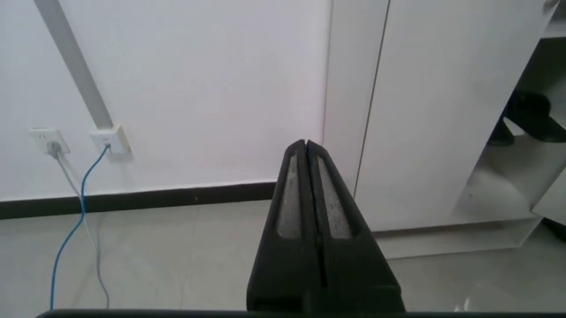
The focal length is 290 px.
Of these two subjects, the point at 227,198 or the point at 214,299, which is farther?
the point at 227,198

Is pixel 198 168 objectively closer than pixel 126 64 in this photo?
No

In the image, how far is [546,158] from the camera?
2.396ft

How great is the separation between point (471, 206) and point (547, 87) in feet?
1.18

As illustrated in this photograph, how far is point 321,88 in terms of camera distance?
0.81 meters

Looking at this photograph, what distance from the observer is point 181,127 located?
0.84 m

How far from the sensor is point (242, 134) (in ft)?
2.87

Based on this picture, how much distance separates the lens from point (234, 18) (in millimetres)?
693

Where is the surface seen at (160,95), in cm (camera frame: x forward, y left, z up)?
(78.0, 32.3, 18.3)

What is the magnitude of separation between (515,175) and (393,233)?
1.274ft

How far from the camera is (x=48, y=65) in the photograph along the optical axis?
706mm

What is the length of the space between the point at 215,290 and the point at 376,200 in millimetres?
499

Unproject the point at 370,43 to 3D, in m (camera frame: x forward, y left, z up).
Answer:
(0.470, -0.149, 0.197)

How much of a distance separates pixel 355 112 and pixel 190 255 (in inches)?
25.35

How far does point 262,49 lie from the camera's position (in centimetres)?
74.0

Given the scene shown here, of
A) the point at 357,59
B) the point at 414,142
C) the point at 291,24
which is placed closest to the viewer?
the point at 357,59

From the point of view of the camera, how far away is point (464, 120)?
57.5cm

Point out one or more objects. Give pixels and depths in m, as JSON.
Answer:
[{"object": "floor", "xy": [177, 256], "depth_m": 0.869}]
